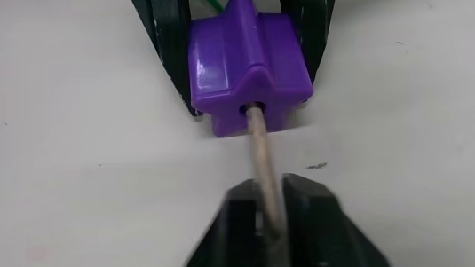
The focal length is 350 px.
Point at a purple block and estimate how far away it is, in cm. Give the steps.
Position in the image: (244, 51)
Edges: (189, 66), (301, 55)
Size in the image = √((301 - 189)² + (66 - 55)²) = 113 px
Actual size ≈ 3.2 cm
Depth = focal length · actual size / size in the image = 350 · 3.2 / 113 = 9.9 cm
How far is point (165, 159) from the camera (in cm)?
10.6
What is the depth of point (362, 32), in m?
0.126
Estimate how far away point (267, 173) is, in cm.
10.1
